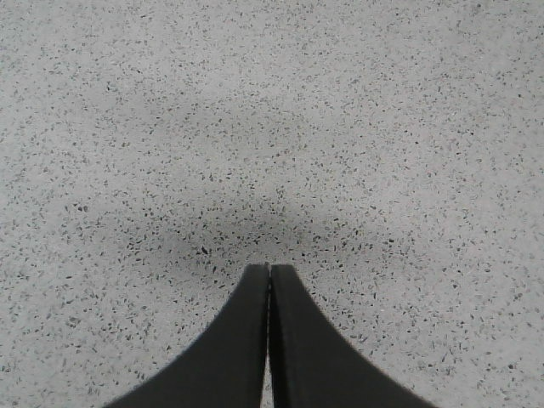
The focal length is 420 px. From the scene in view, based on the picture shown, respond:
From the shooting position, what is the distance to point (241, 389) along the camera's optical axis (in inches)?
2.37

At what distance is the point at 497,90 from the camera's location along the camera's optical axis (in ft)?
1.024

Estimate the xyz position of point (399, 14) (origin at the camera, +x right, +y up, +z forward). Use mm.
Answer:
(104, 144, 337)

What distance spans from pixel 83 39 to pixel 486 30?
313 mm

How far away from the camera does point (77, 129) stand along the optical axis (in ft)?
0.965

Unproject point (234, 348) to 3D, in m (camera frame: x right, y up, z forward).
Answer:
(-0.006, -0.027, 0.073)

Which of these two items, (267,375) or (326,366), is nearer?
(326,366)

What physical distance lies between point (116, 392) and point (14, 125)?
7.59 inches

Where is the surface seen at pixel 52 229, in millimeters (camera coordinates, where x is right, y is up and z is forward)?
(-138, -22, 268)

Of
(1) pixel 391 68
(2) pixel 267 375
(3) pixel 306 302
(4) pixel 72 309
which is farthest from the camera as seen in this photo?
(1) pixel 391 68

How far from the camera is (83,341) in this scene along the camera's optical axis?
24.3 cm

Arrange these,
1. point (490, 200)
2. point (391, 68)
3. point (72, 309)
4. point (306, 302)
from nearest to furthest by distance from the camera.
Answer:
point (306, 302) < point (72, 309) < point (490, 200) < point (391, 68)

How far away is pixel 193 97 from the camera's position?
305 mm

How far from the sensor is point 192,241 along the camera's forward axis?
26.5cm

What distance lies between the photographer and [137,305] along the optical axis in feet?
0.824

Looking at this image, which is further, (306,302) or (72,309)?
(72,309)

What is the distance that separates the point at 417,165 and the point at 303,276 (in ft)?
0.365

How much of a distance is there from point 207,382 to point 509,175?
28.6 centimetres

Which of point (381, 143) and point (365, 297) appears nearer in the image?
point (365, 297)

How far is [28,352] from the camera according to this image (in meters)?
0.241

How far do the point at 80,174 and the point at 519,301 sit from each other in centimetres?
28.9

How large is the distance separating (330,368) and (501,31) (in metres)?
0.353

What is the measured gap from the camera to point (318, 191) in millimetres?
279
